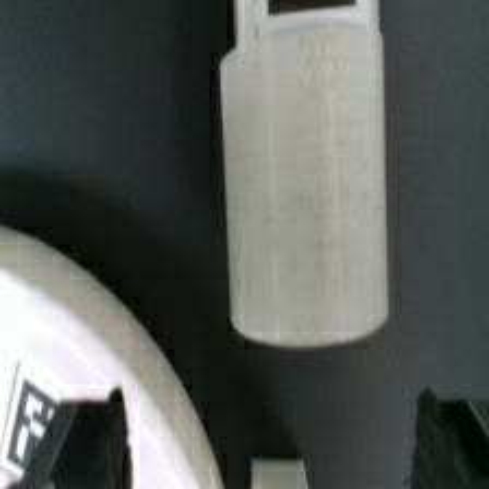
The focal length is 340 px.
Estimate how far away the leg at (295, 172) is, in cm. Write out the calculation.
Real span ≈ 3.7 cm
Opposite edges: (226, 174), (386, 171)
Apparent span = √((386 − 226)² + (174 − 171)²) = 160 px
Depth = focal length × real span / apparent span = 340 × 3.7 / 160 = 7.9 cm
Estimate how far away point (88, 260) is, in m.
0.118
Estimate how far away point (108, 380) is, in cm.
10.7
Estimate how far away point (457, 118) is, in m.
0.118
